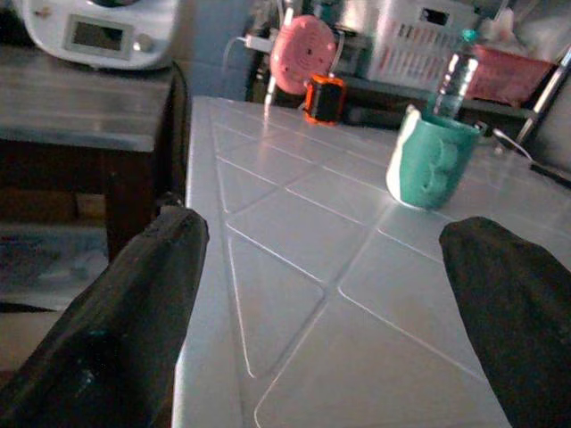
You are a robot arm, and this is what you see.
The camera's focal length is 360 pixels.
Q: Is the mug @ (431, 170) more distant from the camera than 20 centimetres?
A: yes
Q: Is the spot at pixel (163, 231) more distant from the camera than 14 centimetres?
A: no
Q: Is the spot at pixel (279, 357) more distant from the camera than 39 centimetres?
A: no
